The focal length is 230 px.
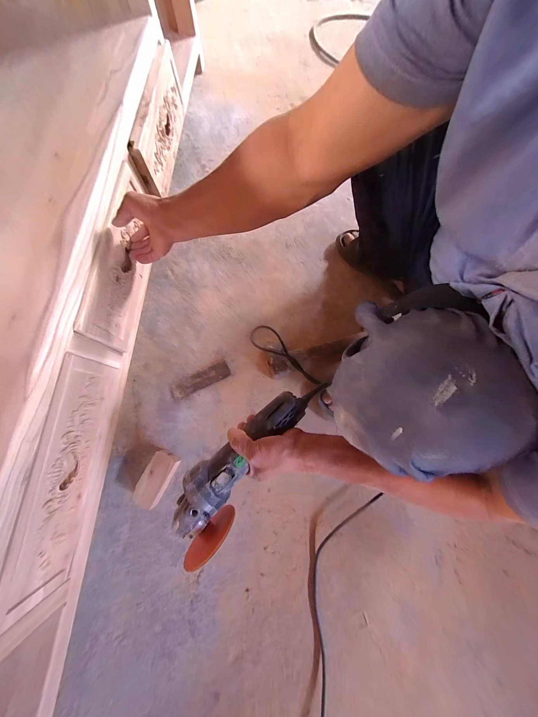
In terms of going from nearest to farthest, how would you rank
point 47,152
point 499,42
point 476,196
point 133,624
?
point 499,42 < point 476,196 < point 47,152 < point 133,624

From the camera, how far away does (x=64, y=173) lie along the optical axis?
397 mm

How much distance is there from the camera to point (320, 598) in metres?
0.488

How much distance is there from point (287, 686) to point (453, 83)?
89.8cm

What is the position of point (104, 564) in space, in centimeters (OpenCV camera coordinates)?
(-34.4, 43.2, 47.6)

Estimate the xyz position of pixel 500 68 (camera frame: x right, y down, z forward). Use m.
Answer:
(0.143, -0.180, 0.141)

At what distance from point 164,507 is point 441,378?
23.36 inches

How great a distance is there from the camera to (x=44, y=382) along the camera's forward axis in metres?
0.321

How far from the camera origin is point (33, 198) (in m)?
0.382

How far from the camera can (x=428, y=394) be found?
5.81 inches

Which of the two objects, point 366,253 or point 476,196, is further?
point 366,253

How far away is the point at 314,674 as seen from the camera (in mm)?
445

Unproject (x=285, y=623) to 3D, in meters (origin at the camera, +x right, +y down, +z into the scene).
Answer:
(0.034, 0.545, 0.467)

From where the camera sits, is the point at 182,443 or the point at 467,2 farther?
the point at 182,443

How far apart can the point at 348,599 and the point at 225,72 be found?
1.705 metres

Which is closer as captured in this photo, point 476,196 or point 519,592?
point 476,196

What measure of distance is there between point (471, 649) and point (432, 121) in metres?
0.900

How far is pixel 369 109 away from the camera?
0.628 ft

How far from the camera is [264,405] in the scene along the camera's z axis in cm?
55.6

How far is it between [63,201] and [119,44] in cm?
38.8

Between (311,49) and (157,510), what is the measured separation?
1657 mm

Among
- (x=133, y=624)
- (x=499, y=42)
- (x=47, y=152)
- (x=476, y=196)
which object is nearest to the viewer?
(x=499, y=42)

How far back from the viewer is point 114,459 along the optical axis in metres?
0.522
